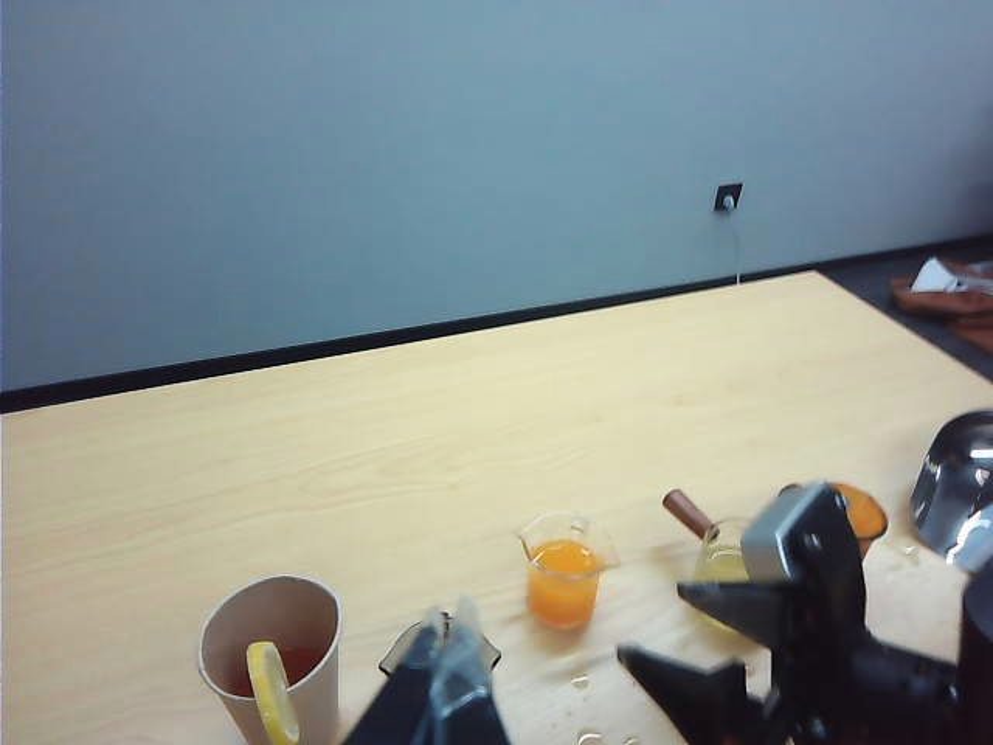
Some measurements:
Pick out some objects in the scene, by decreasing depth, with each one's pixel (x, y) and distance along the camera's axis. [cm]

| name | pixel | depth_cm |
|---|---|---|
| black power outlet | [734, 190] | 236.5 |
| brown wooden handle | [675, 502] | 54.0 |
| glass cup with yellow liquid | [719, 557] | 52.6 |
| glass beaker with orange liquid | [567, 556] | 50.3 |
| white mug | [301, 616] | 42.1 |
| yellow spoon | [267, 674] | 33.2 |

